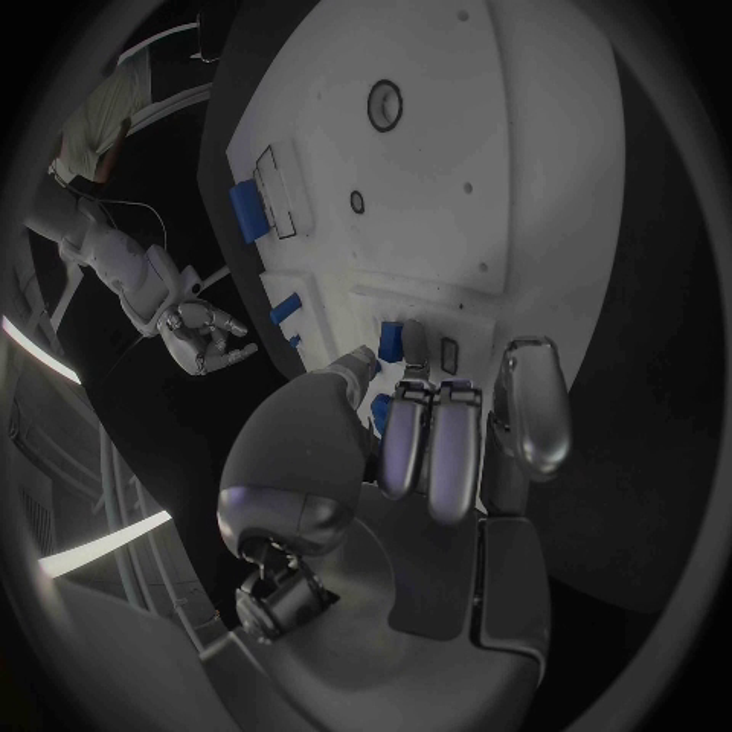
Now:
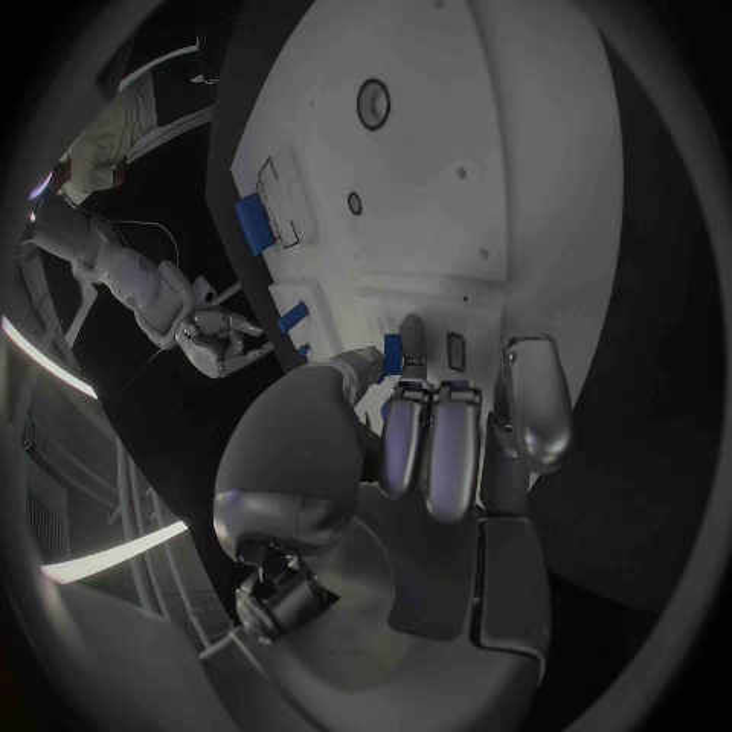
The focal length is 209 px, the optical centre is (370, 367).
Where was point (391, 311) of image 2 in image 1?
[386, 312]
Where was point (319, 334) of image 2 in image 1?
[311, 327]
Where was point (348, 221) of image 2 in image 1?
[349, 219]
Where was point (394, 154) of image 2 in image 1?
[401, 159]
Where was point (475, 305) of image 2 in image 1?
[470, 314]
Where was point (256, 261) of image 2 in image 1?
[249, 249]
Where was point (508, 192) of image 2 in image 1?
[511, 211]
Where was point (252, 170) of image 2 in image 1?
[250, 155]
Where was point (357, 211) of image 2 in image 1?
[359, 209]
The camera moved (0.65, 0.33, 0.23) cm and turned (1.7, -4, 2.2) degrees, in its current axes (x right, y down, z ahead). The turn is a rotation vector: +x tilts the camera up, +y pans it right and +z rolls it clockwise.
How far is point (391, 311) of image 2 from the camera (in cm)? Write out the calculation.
In image 1: (386, 312)
Lens distortion: too large to triangulate
Depth ~ 14.4 cm
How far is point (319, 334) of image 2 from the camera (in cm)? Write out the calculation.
In image 1: (311, 327)
Lens distortion: small
Corrected for the turn = (311, 327) rotated by (-1.7, 4, -2.2) degrees = (325, 336)
Parallax in x = 325 - 319 = 6 px, too small to triangulate
Depth ~ 24.5 cm
